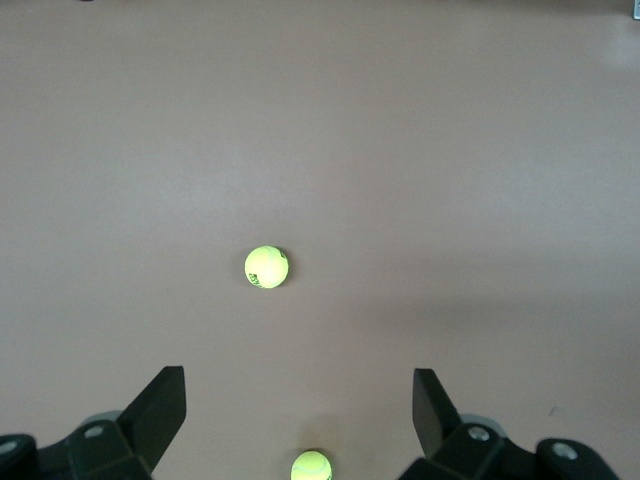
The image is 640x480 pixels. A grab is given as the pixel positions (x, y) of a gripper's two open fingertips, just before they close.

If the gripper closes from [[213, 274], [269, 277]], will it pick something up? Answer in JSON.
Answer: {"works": false, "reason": "finger_hits_object"}

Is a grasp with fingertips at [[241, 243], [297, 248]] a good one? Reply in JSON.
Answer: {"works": false, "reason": "slips"}

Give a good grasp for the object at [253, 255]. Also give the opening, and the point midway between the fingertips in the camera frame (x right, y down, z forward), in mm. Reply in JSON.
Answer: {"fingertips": [[251, 245], [285, 287]], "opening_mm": 87, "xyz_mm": [-88, 35, 622]}

